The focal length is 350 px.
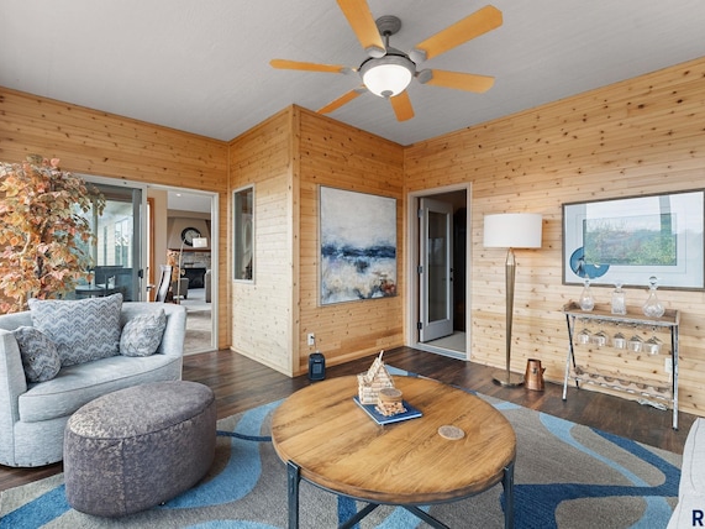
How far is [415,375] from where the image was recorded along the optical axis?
3810 millimetres

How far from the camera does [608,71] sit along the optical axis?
3.01 meters

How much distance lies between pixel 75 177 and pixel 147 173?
0.85 meters

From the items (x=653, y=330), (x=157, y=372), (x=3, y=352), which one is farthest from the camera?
(x=653, y=330)

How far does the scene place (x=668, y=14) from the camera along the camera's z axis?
7.63 ft

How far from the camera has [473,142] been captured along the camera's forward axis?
4.24 m

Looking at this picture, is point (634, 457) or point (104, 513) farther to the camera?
point (634, 457)

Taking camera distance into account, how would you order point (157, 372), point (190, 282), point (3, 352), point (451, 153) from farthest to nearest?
1. point (190, 282)
2. point (451, 153)
3. point (157, 372)
4. point (3, 352)

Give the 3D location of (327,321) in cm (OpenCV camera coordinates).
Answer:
(-29, 68, 412)

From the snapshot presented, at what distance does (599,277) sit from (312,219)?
292 centimetres

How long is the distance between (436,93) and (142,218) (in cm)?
363

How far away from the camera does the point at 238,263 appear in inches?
188

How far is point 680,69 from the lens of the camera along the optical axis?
2.90 meters

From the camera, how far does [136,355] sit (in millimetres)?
2665

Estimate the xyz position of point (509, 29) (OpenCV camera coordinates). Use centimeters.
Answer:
(111, -166, 248)

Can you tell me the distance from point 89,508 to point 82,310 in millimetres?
1464

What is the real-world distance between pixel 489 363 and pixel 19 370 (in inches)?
163

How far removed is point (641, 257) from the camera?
3087 mm

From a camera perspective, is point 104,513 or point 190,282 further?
point 190,282

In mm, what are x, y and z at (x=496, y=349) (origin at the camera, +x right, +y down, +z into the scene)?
(1667, 977, 4042)

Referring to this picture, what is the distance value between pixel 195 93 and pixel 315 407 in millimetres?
3216

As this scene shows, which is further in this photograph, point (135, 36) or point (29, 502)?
point (135, 36)

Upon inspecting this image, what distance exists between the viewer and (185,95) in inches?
137
